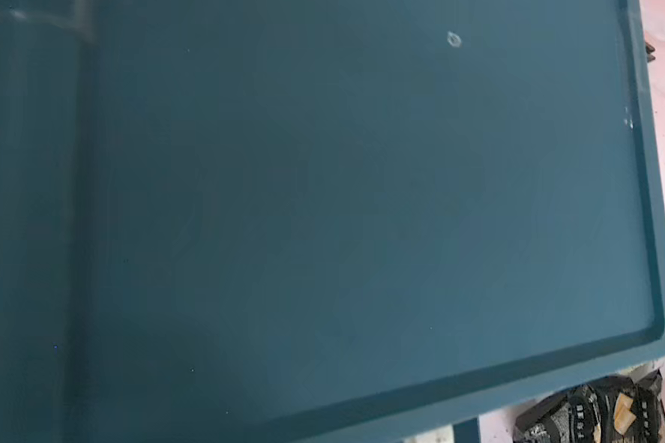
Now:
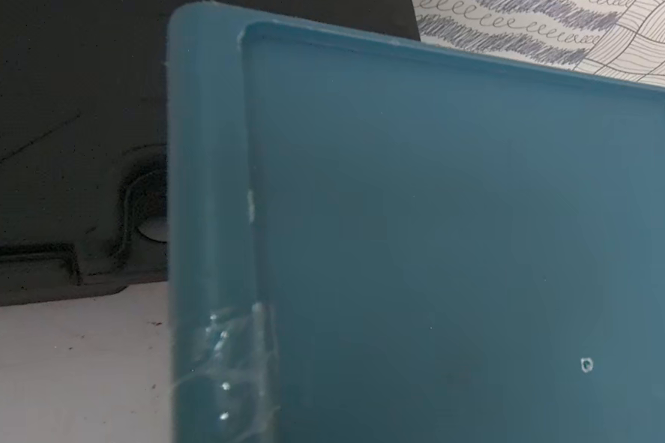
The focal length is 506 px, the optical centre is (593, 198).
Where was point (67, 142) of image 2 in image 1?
out of view
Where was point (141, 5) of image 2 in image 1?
out of view
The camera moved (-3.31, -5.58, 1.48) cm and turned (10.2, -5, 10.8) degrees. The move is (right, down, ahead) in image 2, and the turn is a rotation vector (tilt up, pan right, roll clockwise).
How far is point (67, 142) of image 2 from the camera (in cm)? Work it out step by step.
Match in image 1: out of view, so can't triangulate
Depth by eye ≈ 22.5 cm
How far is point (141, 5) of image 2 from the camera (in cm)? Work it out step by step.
Match in image 1: out of view, so can't triangulate
Depth by eye ≈ 26.8 cm
